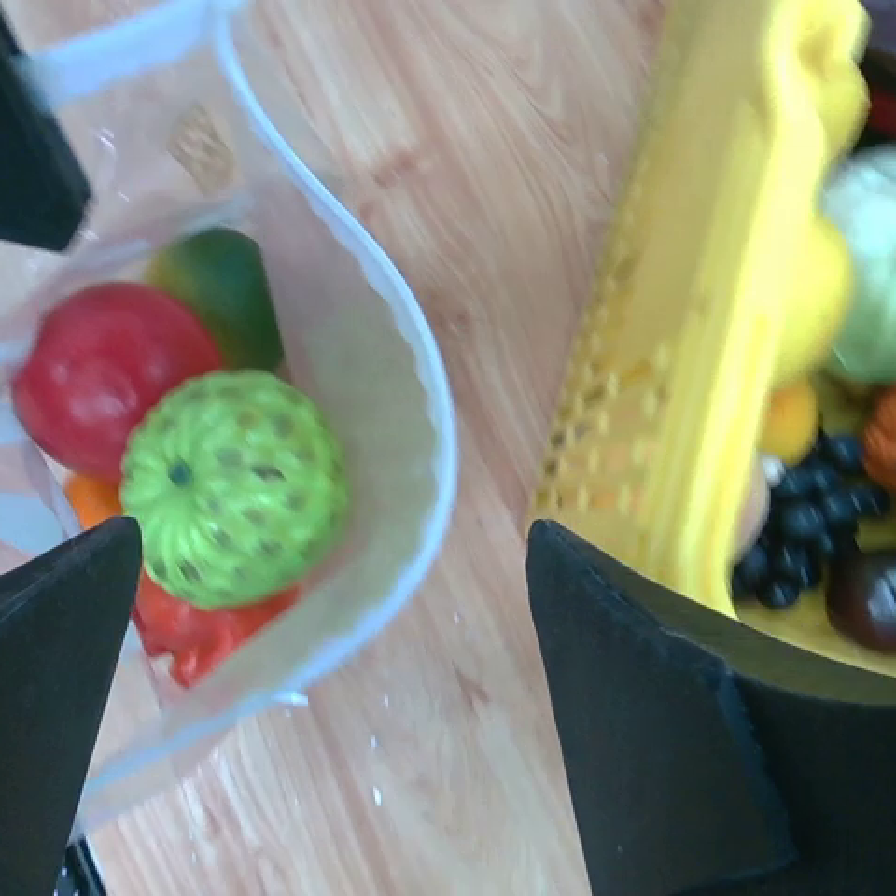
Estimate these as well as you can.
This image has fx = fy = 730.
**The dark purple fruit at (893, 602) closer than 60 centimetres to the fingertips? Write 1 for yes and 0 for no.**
1

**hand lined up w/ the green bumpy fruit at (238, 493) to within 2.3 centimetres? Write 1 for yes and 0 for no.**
0

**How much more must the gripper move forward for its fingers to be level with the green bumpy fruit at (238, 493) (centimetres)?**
4.4

